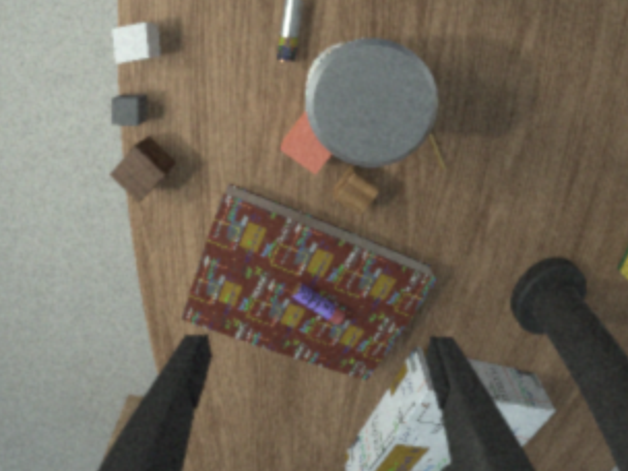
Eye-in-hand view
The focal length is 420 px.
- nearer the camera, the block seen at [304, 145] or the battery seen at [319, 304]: The block.
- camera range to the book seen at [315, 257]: 13.9 inches.
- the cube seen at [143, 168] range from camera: 12.1 inches.
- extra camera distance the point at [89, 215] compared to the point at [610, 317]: 24.2 inches.
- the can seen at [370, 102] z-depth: 8.6 inches.
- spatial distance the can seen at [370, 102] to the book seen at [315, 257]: 6.5 inches.
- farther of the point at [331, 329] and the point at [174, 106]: The point at [331, 329].
